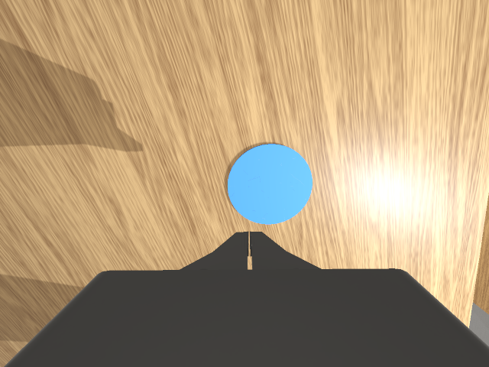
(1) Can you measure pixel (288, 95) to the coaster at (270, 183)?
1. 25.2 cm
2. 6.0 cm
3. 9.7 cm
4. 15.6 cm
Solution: 3. 9.7 cm
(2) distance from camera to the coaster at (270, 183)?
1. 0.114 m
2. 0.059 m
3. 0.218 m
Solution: 3. 0.218 m
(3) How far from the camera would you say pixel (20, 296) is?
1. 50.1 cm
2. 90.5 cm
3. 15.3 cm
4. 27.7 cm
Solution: 4. 27.7 cm
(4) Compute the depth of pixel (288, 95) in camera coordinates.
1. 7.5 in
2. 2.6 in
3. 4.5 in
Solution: 1. 7.5 in
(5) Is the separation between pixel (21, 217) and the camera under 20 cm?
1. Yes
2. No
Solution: 2. No
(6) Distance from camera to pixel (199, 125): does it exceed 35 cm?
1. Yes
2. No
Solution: 2. No
